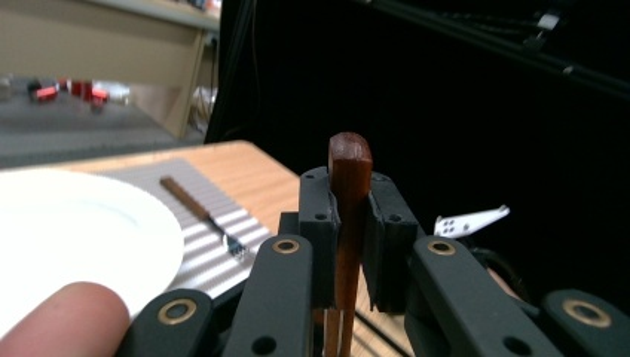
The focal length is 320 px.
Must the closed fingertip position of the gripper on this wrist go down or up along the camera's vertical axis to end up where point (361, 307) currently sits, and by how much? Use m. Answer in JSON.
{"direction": "down", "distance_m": 0.155}

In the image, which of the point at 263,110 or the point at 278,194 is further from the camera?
the point at 263,110

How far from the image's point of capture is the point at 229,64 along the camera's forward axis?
1500 millimetres

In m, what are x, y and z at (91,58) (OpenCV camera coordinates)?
(-1.021, -0.547, 1.459)

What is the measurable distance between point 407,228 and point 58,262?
0.350 m

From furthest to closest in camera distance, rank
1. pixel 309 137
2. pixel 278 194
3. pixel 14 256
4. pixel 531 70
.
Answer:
pixel 309 137
pixel 531 70
pixel 278 194
pixel 14 256

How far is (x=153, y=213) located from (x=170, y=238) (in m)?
0.044

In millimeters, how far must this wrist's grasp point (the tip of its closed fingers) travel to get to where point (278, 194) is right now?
460

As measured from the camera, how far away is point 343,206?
0.094 meters

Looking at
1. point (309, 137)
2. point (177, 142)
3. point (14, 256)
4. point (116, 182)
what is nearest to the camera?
point (14, 256)

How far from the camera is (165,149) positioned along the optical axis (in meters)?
1.885

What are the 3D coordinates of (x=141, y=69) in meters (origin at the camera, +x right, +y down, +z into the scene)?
(-0.899, -0.568, 1.662)

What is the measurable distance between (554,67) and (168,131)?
2009 millimetres

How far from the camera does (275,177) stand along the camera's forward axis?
61.4 cm

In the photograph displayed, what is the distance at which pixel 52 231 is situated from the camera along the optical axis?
32.2 centimetres

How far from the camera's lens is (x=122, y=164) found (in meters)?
0.474

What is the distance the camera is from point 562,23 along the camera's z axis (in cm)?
93.7

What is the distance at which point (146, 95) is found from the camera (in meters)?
2.155

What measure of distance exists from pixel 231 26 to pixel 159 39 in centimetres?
44.9

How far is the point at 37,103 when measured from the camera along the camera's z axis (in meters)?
1.810

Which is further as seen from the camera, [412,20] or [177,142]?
[177,142]

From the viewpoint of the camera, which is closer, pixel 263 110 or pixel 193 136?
pixel 263 110

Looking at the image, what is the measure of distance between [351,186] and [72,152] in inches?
73.91

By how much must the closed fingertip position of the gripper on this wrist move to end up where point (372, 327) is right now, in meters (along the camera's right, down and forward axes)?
(0.058, 0.171, 0.270)

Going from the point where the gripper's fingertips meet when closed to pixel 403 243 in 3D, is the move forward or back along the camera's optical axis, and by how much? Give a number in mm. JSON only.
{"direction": "back", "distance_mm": 34}

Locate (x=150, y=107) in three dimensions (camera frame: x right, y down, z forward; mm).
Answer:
(-1101, -475, 2151)

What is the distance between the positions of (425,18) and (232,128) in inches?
40.53
